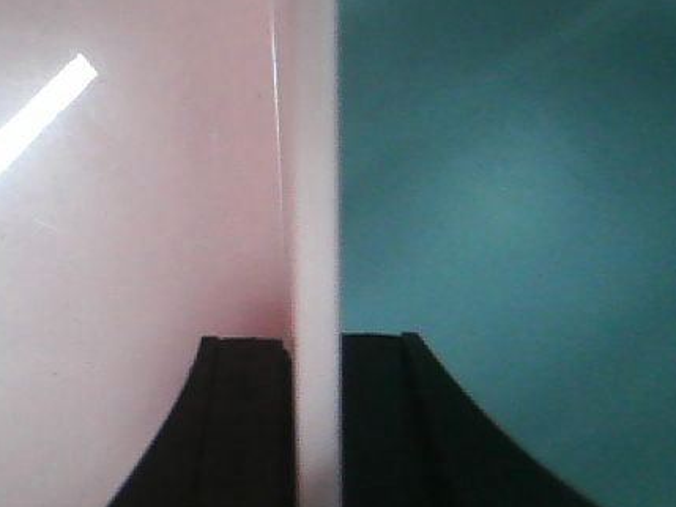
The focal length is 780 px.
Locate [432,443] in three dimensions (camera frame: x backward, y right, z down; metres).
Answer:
(-0.087, 0.010, 0.020)

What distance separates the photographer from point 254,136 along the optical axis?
0.172 meters

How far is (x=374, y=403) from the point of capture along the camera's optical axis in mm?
96

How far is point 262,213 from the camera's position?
0.172 metres

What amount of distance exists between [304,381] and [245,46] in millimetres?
100

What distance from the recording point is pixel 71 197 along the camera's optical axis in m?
0.171

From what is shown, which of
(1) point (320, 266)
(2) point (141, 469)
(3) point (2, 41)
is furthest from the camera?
(3) point (2, 41)

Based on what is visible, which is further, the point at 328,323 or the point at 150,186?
the point at 150,186

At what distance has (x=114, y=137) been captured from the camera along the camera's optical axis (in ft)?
0.558

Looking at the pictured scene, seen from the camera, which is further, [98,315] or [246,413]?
[98,315]

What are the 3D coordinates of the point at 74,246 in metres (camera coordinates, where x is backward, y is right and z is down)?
(-0.173, -0.059, -0.002)

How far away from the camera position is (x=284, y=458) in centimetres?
8.6

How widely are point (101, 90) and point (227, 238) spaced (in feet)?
0.141

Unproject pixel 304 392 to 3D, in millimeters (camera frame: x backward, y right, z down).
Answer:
(-93, -4, 16)

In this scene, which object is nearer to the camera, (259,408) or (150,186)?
(259,408)

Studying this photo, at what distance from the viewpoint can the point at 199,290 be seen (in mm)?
174

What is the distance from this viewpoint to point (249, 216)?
6.78 inches

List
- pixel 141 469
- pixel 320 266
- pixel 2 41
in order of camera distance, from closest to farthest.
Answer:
pixel 141 469
pixel 320 266
pixel 2 41

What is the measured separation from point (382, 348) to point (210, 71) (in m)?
0.091

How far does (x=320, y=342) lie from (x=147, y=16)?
10.3 centimetres

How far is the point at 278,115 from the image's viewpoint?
0.172 m

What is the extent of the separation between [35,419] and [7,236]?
0.042 metres
